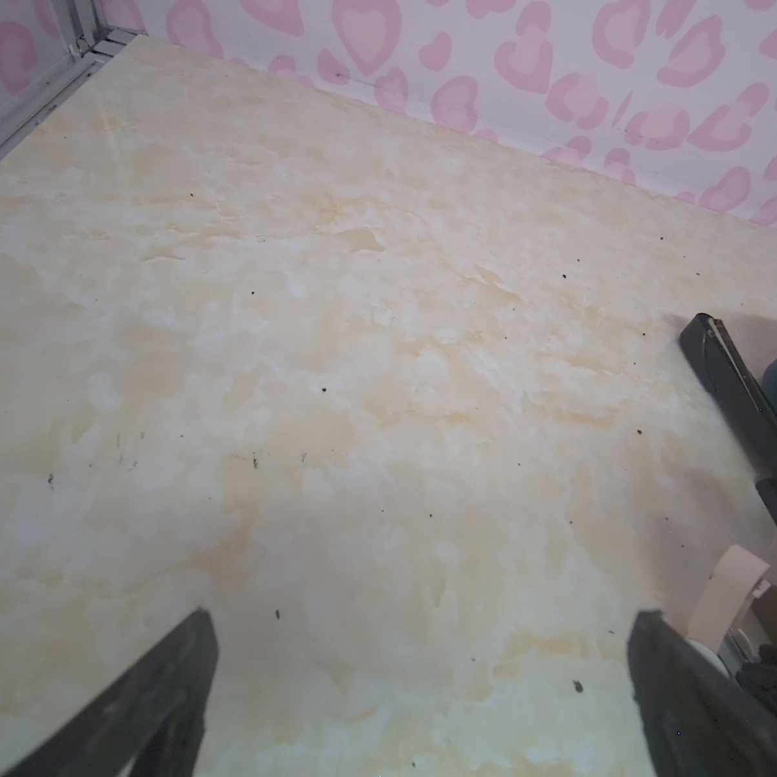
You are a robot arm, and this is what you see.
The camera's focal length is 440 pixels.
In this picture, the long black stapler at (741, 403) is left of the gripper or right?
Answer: right
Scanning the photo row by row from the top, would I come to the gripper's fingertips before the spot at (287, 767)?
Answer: yes
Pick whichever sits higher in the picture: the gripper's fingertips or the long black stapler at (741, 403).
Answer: the long black stapler at (741, 403)
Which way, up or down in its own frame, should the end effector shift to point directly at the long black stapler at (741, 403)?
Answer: down
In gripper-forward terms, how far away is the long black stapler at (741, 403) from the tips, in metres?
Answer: 0.237
